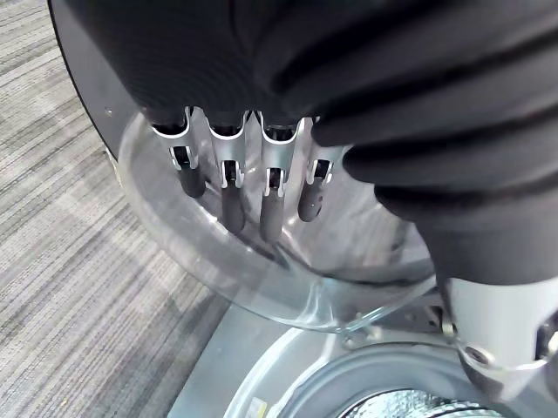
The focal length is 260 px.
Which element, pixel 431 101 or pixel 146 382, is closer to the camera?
pixel 431 101

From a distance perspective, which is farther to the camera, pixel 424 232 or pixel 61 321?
pixel 61 321

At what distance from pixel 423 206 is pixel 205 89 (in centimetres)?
7.7

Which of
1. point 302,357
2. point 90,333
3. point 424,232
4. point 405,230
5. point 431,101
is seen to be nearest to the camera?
point 431,101

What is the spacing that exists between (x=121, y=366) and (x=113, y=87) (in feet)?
1.559

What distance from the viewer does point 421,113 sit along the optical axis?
62mm

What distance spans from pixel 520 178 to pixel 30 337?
602mm

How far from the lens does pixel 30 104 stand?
455 millimetres

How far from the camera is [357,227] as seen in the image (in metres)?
0.268

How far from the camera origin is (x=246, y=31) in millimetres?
63

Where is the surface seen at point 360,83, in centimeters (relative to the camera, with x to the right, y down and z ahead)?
(1.7, -3.1, 6.1)

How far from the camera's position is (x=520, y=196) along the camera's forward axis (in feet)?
0.241

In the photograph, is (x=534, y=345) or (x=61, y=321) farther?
(x=61, y=321)

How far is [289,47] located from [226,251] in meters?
0.144

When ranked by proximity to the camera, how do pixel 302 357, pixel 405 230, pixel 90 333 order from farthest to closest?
pixel 90 333
pixel 302 357
pixel 405 230

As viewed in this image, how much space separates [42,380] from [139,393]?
0.152m

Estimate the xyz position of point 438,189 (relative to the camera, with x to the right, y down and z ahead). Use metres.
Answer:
(0.045, -0.008, 0.078)

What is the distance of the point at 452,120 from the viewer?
0.205ft

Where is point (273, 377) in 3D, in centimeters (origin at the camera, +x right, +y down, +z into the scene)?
(-1.7, 20.8, 34.4)

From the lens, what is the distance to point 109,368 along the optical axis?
18.20 inches

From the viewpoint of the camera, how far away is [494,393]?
134 mm

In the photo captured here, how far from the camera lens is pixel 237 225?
0.196 meters

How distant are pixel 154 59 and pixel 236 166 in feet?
0.259
